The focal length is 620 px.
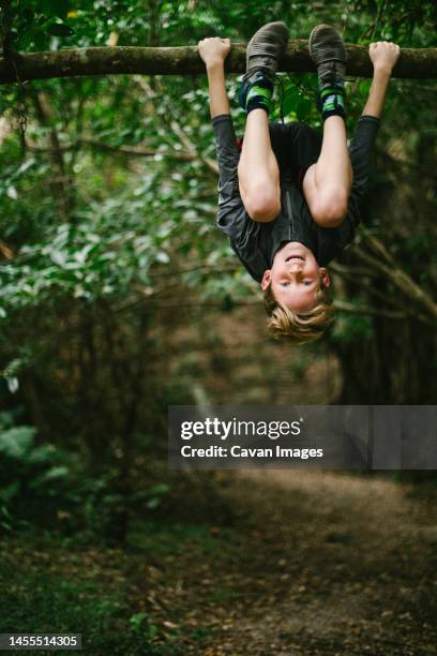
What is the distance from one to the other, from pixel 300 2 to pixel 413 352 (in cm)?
416

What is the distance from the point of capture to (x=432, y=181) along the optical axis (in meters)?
6.16

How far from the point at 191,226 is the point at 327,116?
3560mm

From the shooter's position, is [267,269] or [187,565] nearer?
[267,269]

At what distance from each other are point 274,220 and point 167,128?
2.67 m

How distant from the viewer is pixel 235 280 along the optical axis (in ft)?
19.2

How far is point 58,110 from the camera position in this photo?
5.41 meters

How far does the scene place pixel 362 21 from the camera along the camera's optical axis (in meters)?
4.22

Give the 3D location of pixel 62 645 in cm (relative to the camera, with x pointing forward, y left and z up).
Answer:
(305, 76, -155)

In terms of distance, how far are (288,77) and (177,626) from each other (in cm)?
318

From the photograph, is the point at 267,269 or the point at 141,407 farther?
the point at 141,407

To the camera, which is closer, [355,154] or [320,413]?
[355,154]

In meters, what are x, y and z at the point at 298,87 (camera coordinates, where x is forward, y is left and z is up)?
(2.47, -0.32, 0.95)

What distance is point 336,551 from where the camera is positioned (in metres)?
5.21

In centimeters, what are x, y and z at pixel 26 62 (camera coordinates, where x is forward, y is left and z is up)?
(229, 71, 97)

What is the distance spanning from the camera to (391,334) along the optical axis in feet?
22.9

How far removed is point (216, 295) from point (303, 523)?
2337mm

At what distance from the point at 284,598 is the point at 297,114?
3300mm

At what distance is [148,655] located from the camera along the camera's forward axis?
3.33m

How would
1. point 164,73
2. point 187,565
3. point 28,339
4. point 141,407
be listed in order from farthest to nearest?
point 141,407 > point 28,339 > point 187,565 > point 164,73

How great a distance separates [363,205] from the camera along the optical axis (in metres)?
6.53

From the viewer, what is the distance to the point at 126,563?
4582 mm

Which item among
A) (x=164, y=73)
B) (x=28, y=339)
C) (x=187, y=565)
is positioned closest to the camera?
(x=164, y=73)
